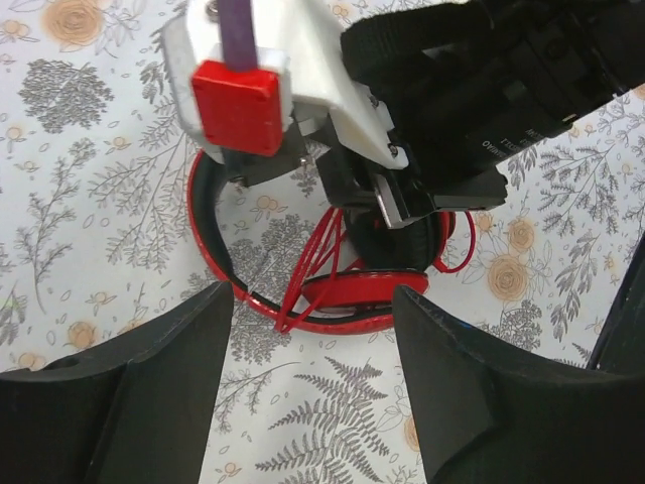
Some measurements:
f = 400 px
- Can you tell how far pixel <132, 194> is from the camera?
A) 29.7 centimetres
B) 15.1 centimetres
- A) 29.7 centimetres
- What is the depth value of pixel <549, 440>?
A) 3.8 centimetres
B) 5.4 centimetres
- B) 5.4 centimetres
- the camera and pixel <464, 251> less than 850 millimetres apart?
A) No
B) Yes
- B) Yes
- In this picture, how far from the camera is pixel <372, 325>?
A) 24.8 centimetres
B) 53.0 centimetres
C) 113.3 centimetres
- A) 24.8 centimetres
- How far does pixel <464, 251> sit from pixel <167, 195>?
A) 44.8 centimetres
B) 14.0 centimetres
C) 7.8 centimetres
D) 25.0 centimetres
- D) 25.0 centimetres
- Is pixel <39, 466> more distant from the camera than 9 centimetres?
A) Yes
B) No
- B) No
